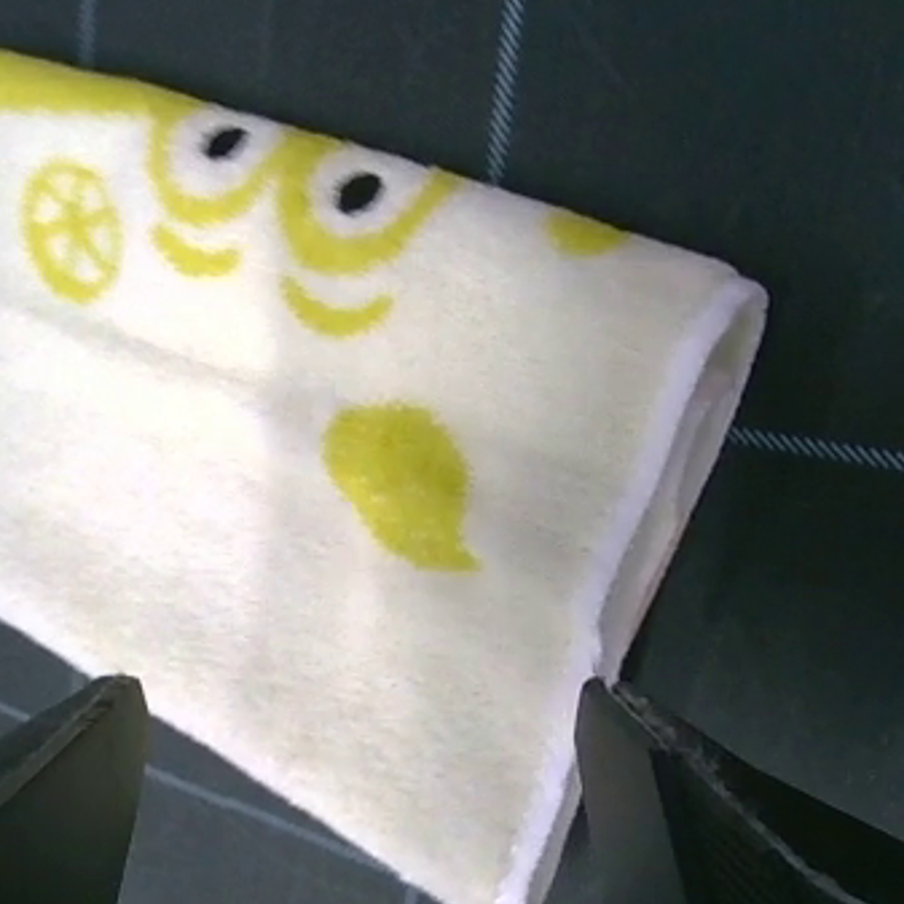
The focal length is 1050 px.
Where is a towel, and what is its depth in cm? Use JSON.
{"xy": [309, 433], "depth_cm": 20.5}
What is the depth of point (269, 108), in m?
0.22
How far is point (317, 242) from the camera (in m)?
0.19
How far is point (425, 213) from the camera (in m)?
0.18
